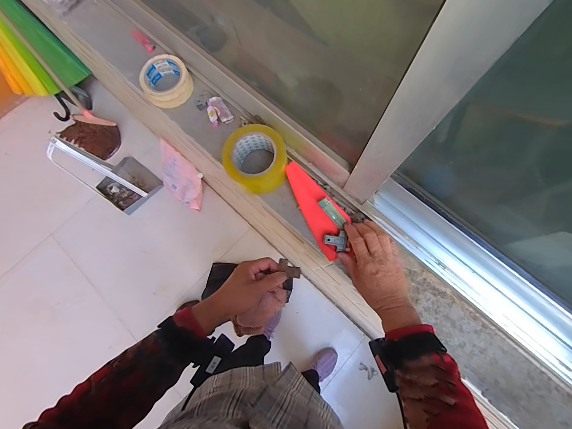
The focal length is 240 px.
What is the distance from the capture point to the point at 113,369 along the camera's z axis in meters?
0.303

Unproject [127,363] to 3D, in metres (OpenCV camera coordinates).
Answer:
(-0.202, 0.190, 0.311)

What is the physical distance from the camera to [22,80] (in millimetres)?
1386

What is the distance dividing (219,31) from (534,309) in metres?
0.806

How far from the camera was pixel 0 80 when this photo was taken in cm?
150.0

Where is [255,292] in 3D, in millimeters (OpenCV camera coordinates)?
(-47, 120, 375)

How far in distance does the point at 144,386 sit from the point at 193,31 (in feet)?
2.247

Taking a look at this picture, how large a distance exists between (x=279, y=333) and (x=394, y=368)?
988mm

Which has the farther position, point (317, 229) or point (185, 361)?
point (317, 229)

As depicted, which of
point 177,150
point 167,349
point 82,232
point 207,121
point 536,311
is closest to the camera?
point 167,349

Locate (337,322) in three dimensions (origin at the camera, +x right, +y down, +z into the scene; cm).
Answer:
(26.5, 54.9, 124.6)

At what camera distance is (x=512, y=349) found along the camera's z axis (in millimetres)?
394

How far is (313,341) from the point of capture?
1215 millimetres

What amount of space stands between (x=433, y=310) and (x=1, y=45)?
2164 mm

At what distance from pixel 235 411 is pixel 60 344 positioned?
1974mm

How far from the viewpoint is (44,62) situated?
1.317 m

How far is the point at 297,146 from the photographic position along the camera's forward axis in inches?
17.53

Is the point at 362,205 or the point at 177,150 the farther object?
the point at 177,150

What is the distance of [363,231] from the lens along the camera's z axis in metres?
0.407

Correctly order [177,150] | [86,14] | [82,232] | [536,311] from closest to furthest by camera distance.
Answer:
[536,311] → [86,14] → [177,150] → [82,232]

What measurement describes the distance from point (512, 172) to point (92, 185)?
74.96 inches

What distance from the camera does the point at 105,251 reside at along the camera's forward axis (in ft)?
5.383

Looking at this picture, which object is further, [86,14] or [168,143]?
[168,143]
